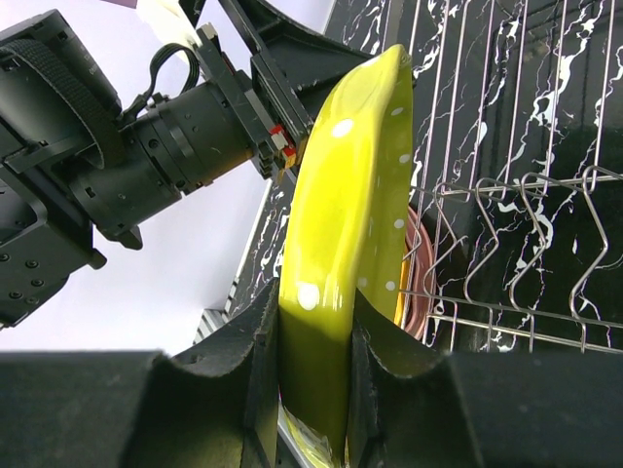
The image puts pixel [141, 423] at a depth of 1.4 inches.
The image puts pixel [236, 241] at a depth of 29.2 inches.
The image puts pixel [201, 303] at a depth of 29.4 inches.
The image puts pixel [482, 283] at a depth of 12.7 inches.
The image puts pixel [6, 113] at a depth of 6.9 inches.
